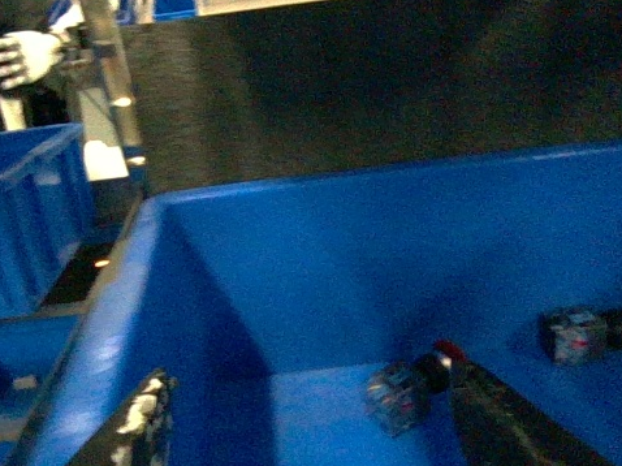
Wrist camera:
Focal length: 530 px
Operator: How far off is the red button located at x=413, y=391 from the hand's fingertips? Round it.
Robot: 11in.
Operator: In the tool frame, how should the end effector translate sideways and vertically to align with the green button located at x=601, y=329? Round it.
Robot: 10in to the right, 7in down.
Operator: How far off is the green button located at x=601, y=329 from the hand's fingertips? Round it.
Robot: 15in.
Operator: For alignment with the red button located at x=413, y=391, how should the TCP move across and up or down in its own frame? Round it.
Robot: 4in to the right, 7in down.
